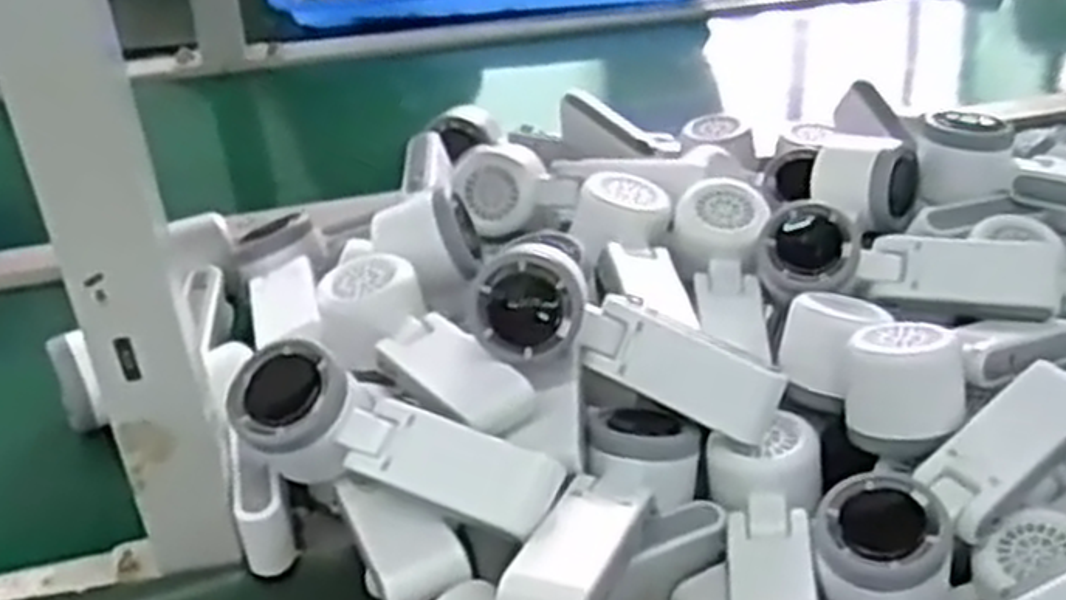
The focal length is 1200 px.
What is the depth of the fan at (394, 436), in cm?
56.2
